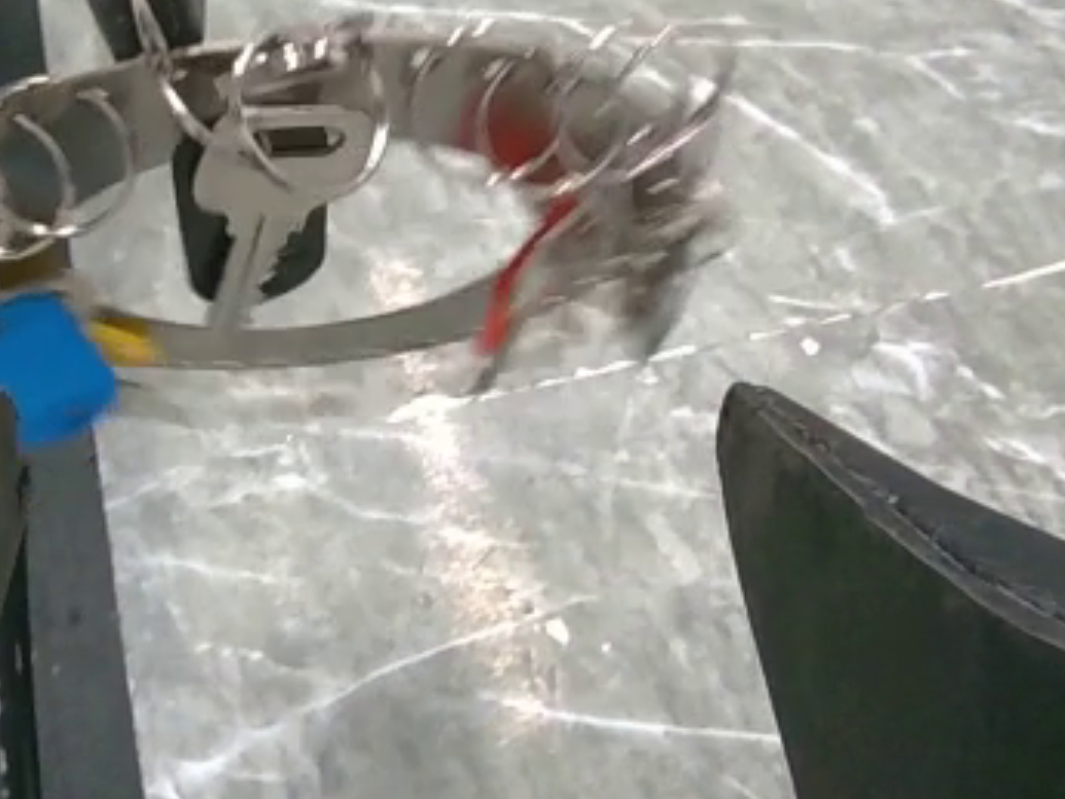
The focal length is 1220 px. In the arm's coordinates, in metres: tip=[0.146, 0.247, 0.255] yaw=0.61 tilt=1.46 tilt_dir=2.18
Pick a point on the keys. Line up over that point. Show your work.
Keys: pixel (248, 202)
Going straight down, the gripper lands at: (372, 787)
Gap right in the picture ≈ -0.016 m
Gap up in the picture ≈ 0.029 m
Picture right, in the arm's axes = (cos(yaw), sin(yaw)) = (cos(0.61), sin(0.61)) = (0.820, 0.573)
Picture up, in the arm's axes = (-sin(yaw), cos(yaw)) = (-0.573, 0.820)
Move = gap right × picture right + gap up × picture up = -0.016 × (0.820, 0.573) + 0.029 × (-0.573, 0.820) = (-0.030, 0.015) m
Target = tip + move = (0.146, 0.247) + (-0.030, 0.015) = (0.116, 0.262) m
Distance to move = √((-0.030)² + 0.015²) = 0.034 m
Lined up already (within 0.02 m)? 0.034 ≥ 0.02, so no
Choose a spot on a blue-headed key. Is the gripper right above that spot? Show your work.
Blue-headed key: pixel (32, 368)
Going straight down, the gripper lands at: (372, 787)
Gap right in the picture ≈ -0.043 m
Gap up in the picture ≈ 0.008 m
Picture right, in the arm's axes = (cos(yaw), sin(yaw)) = (cos(0.61), sin(0.61)) = (0.820, 0.573)
Picture up, in the arm's axes = (-sin(yaw), cos(yaw)) = (-0.573, 0.820)
Move = gap right × picture right + gap up × picture up = -0.043 × (0.820, 0.573) + 0.008 × (-0.573, 0.820) = (-0.040, -0.018) m
Target = tip + move = (0.146, 0.247) + (-0.040, -0.018) = (0.106, 0.229) m
Distance to move = √((-0.040)² + (-0.018)²) = 0.044 m
Lined up (within 0.02 m)? 0.044 ≥ 0.02, so no
